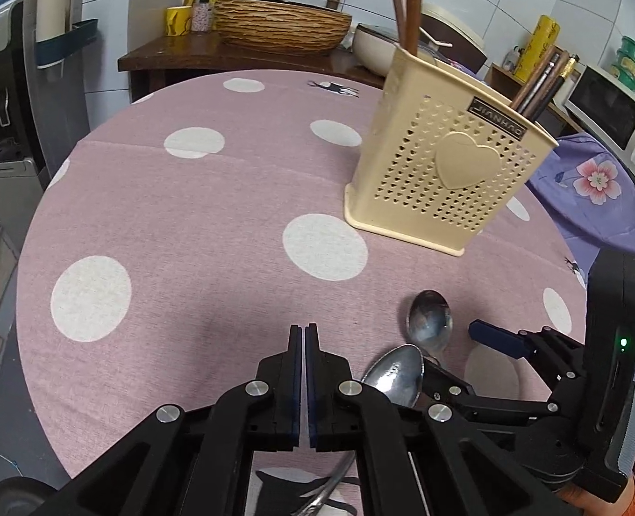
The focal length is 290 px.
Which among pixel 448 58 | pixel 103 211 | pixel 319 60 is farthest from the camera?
pixel 448 58

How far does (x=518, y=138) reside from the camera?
0.523 ft

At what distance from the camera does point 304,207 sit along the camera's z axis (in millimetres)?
257

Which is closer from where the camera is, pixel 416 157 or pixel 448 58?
pixel 416 157

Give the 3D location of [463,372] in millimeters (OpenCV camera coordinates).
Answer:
(117, 90, 193)

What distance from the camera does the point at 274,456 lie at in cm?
13.2

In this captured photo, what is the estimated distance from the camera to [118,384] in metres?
0.128

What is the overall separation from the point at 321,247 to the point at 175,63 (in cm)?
62.3

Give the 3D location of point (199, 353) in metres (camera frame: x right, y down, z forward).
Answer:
(-0.071, 0.058, 0.158)

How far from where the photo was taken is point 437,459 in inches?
2.07

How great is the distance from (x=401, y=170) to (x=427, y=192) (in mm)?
32

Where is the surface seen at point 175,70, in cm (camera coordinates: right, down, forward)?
(-35.2, -47.5, 54.3)

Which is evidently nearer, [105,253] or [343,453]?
[343,453]

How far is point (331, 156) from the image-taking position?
0.321m

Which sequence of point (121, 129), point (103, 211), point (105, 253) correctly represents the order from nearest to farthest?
point (105, 253)
point (103, 211)
point (121, 129)

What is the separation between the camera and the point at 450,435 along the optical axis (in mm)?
57

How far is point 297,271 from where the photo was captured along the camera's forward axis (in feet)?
0.695

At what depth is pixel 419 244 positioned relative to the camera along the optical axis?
26.4 cm

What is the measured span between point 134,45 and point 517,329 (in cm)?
99.4

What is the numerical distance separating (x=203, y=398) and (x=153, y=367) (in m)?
0.036

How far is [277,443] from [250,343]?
11.0 cm

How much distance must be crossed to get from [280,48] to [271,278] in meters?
0.639

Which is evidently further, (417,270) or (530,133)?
(417,270)
